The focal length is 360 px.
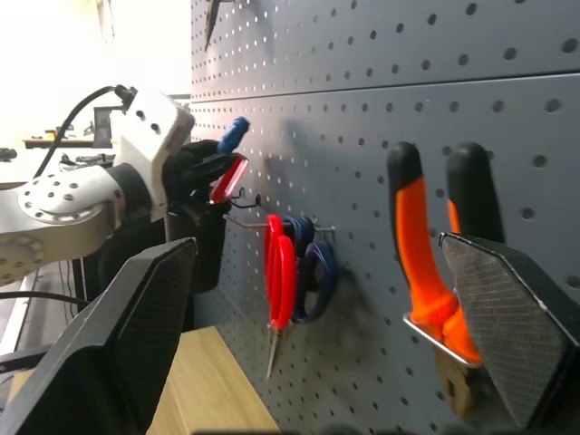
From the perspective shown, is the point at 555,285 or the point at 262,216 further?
the point at 262,216

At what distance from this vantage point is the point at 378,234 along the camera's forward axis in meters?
0.242

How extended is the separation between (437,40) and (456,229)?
118 mm

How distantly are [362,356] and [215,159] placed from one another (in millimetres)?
228

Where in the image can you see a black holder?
(202, 246)

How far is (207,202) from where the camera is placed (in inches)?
14.56

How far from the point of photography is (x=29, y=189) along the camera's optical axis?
0.828 ft

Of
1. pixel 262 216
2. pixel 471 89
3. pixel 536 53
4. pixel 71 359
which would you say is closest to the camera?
pixel 71 359

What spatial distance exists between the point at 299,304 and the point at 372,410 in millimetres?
98

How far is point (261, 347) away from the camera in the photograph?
447mm

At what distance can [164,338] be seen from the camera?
7.9cm

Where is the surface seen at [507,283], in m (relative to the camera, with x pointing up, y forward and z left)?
(-0.014, 0.075, -0.047)

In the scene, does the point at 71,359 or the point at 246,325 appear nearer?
the point at 71,359

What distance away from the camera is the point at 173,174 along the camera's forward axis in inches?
12.61

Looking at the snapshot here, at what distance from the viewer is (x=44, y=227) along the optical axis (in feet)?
0.791

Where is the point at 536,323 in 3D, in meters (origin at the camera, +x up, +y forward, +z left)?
(-0.020, 0.067, -0.048)

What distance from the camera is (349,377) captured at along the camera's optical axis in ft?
0.949

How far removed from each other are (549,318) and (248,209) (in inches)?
15.13
